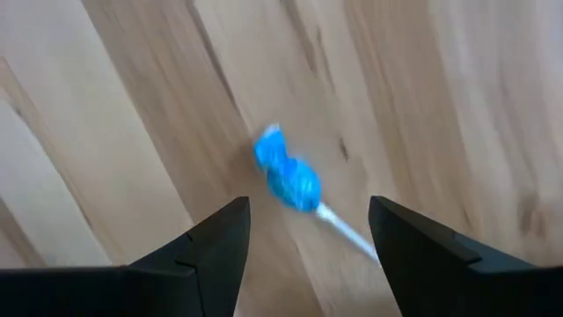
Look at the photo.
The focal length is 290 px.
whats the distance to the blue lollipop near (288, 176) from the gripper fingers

Roughly 0.018m.

